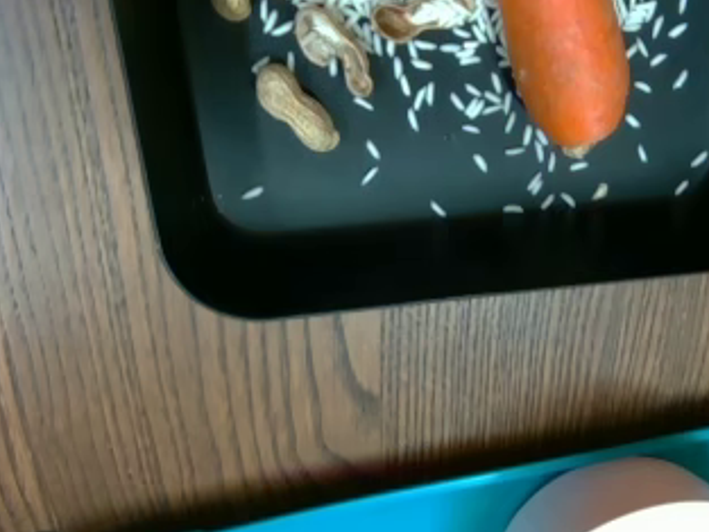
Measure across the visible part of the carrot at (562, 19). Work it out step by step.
Physical span ≈ 2.8 cm
Edge pixels: (506, 33), (614, 8)
Span in pixels = √((614 − 506)² + (33 − 8)²) = 111 px
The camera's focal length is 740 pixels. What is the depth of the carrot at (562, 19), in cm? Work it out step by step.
Distance = focal length × physical span ÷ span in pixels = 740 × 2.8 ÷ 111 = 18.7 cm
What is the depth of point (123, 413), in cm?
24.8
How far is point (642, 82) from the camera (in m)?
0.228
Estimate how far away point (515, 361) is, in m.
0.270
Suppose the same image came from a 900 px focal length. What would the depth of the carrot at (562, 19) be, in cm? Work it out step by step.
Distance = focal length × physical span ÷ span in pixels = 900 × 2.8 ÷ 111 = 22.7 cm
